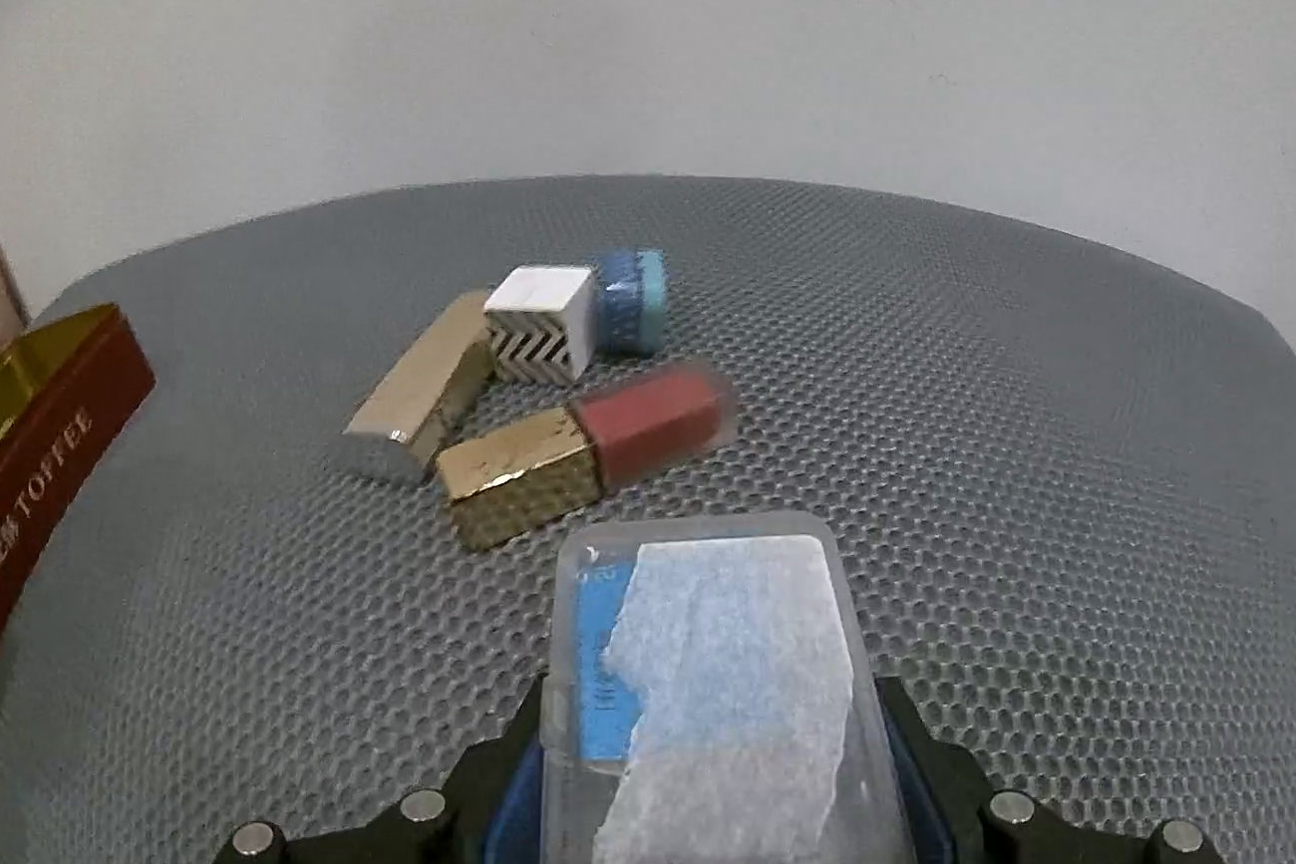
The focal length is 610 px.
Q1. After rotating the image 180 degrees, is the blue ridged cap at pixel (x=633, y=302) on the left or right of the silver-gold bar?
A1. left

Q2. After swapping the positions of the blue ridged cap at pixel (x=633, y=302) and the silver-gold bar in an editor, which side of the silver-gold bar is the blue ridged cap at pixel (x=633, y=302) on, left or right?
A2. left

